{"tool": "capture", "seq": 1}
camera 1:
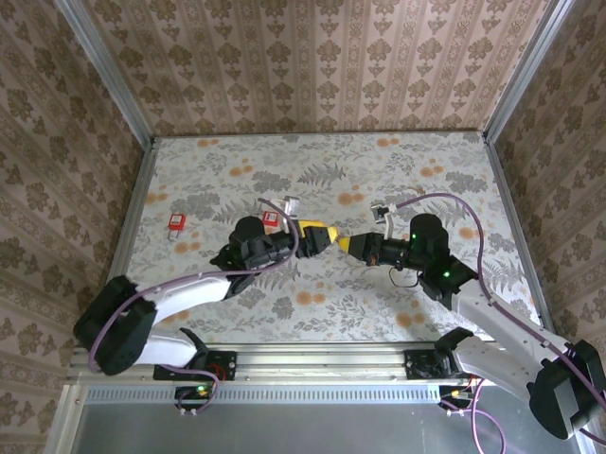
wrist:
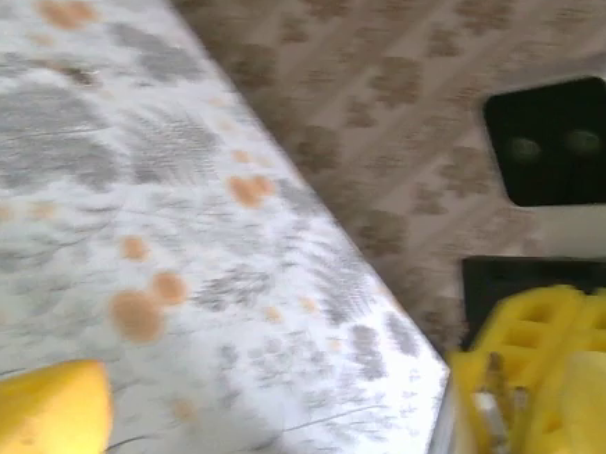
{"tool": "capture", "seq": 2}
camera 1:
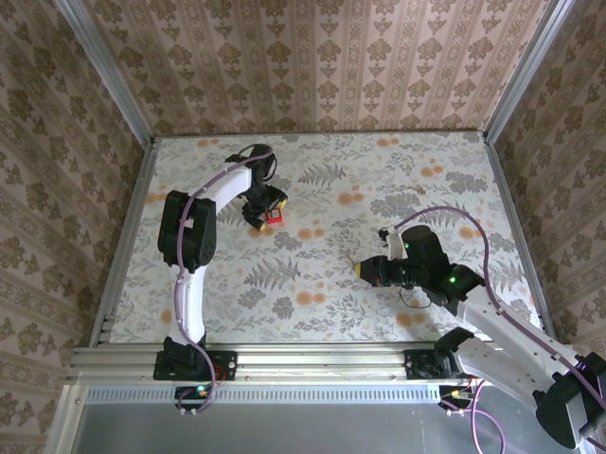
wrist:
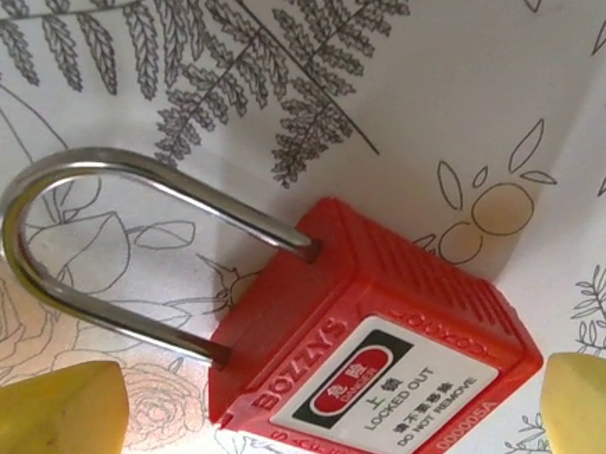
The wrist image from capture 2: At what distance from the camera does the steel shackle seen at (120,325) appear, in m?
about 0.094 m
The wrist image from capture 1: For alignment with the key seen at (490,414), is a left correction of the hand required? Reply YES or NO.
NO
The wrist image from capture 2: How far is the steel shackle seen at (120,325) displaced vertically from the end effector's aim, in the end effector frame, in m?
0.009 m up
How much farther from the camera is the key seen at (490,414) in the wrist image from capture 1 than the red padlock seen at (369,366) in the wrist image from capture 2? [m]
0.029 m
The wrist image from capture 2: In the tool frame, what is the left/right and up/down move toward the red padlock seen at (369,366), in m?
0.005 m to the right; 0.009 m up
